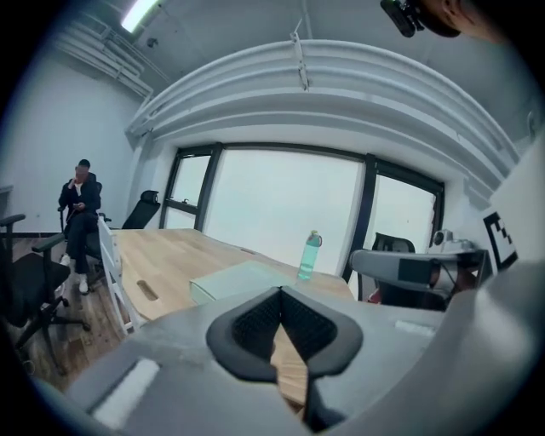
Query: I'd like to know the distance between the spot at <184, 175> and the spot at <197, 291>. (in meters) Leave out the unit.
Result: 1.946
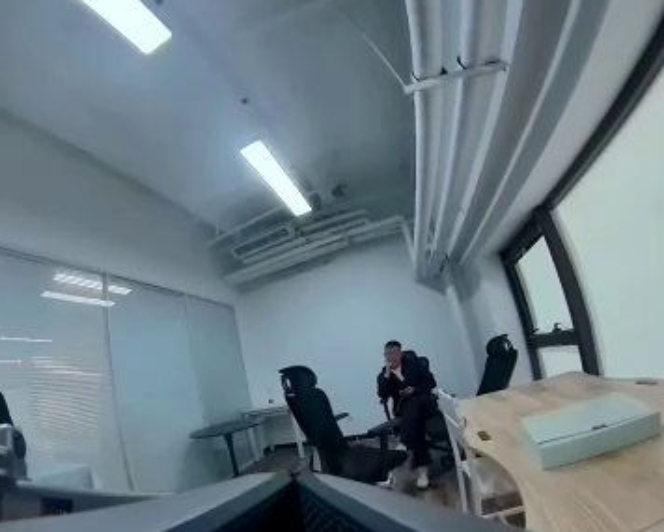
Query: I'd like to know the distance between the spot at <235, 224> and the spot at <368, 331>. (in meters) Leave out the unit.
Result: 2.384
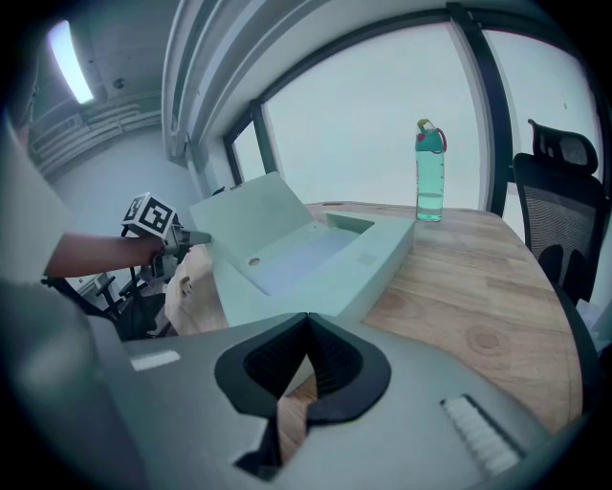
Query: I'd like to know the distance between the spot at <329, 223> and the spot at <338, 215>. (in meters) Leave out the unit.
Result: 0.044
